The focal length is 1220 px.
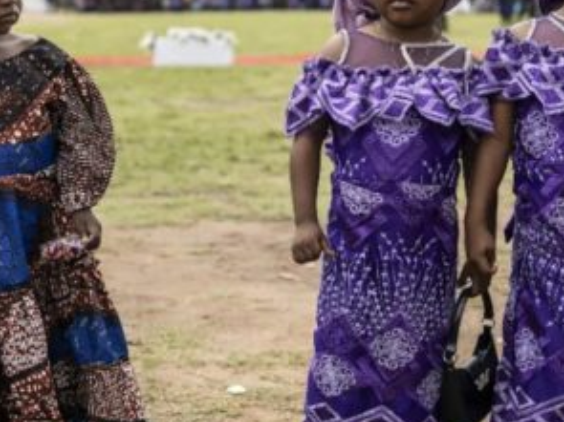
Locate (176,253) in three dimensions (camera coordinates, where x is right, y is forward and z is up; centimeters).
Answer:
(-52, 598, -21)

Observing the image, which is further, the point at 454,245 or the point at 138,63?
the point at 138,63

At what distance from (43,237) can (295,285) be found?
2386mm

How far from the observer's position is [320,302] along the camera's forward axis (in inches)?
125

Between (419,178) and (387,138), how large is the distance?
126mm

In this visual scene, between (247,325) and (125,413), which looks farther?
(247,325)

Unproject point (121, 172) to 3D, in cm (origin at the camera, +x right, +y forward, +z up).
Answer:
(-108, 818, 26)

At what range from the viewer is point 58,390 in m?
3.33

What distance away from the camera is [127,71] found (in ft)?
53.3

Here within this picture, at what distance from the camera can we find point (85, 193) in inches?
124

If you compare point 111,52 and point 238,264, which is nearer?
point 238,264

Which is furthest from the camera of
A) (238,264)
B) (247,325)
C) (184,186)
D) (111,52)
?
(111,52)

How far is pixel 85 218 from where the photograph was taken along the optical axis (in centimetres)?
317

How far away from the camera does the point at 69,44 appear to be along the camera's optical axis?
24055 millimetres

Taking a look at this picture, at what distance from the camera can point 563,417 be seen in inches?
117

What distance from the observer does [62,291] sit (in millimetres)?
3241

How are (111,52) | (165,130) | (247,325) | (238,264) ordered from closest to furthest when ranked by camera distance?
(247,325)
(238,264)
(165,130)
(111,52)

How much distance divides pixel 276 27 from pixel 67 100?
29.4 m

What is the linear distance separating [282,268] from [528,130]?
2.89 m

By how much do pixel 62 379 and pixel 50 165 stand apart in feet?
2.00

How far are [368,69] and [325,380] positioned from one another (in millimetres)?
800

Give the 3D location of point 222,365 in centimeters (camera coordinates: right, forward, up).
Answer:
(-21, 433, -55)

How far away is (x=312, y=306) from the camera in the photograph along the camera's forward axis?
5.14 metres
